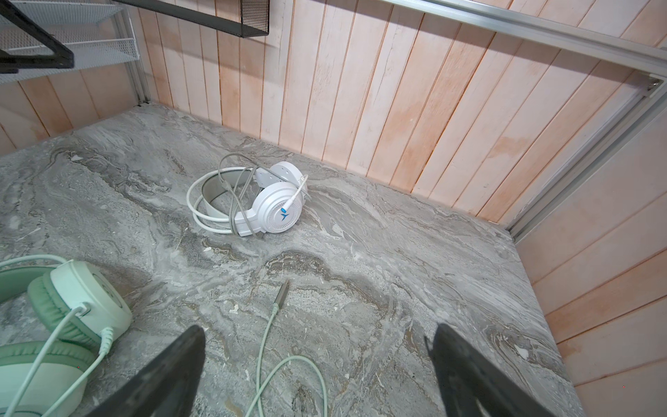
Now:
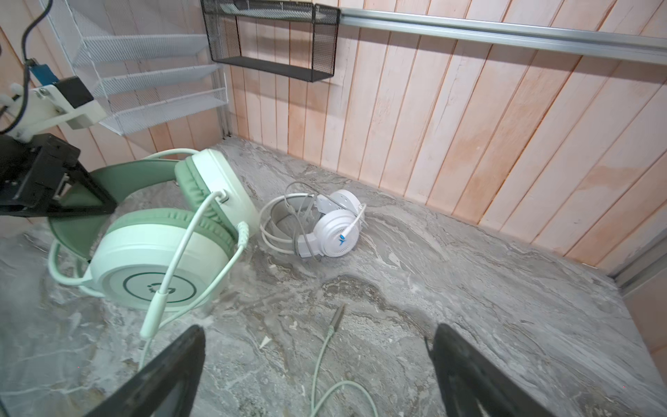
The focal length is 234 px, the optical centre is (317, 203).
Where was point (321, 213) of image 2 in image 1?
[261, 187]
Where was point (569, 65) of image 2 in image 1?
[485, 41]
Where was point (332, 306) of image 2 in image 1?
[277, 283]
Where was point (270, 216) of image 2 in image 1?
[202, 194]
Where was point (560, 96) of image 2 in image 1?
[477, 72]
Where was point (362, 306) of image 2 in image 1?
[307, 279]
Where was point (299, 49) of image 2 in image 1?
[226, 1]
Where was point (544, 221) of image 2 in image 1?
[462, 186]
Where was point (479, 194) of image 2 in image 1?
[412, 165]
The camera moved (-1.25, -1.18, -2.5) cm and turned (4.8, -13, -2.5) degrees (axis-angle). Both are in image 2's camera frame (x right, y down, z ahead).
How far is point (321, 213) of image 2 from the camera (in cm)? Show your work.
Match in image 1: (261, 187)
Lens distortion: small
Without the rotation = (261, 187) rotated by (-4.8, 13, 2.5) degrees = (316, 206)
Shift in y = 206 - 213 = -7 px, too small to triangulate
Estimated depth ≈ 58.2 cm
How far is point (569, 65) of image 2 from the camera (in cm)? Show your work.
Match in image 1: (485, 41)
Lens distortion: small, but non-square pixels can throw off triangulation
Estimated depth ≈ 42.5 cm
